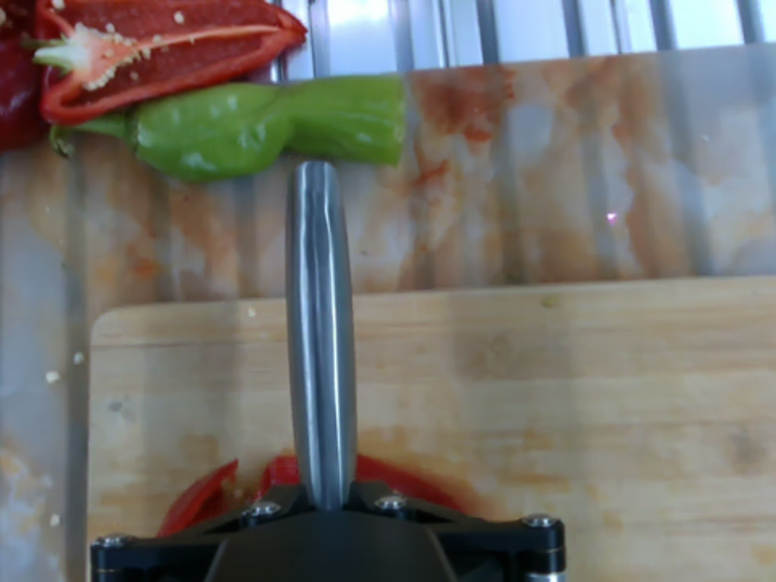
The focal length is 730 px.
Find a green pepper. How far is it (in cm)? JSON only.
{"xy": [210, 134], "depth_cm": 31.9}
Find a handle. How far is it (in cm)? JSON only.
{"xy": [319, 290], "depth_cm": 15.9}
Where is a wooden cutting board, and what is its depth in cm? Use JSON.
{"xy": [624, 406], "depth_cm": 29.9}
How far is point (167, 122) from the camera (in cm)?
31.9
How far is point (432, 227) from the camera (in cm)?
33.4
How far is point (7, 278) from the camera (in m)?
0.344
